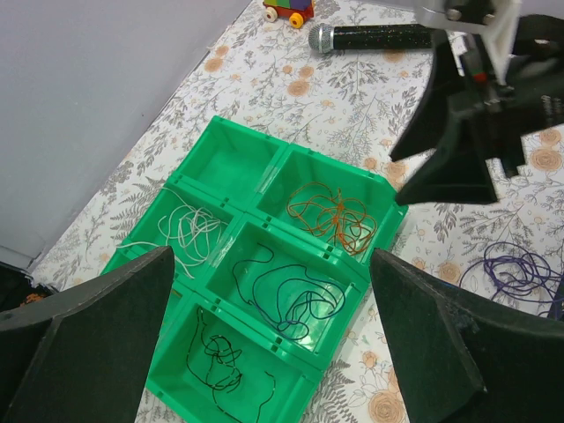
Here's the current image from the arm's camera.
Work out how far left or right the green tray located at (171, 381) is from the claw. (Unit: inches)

From here, 5.0 in left.

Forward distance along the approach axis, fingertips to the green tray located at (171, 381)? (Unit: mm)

Still 31 mm.

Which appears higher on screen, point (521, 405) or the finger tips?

In the camera image, the finger tips appear higher than point (521, 405).

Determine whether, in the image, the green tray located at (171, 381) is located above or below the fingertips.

The green tray located at (171, 381) appears below the fingertips in the image.

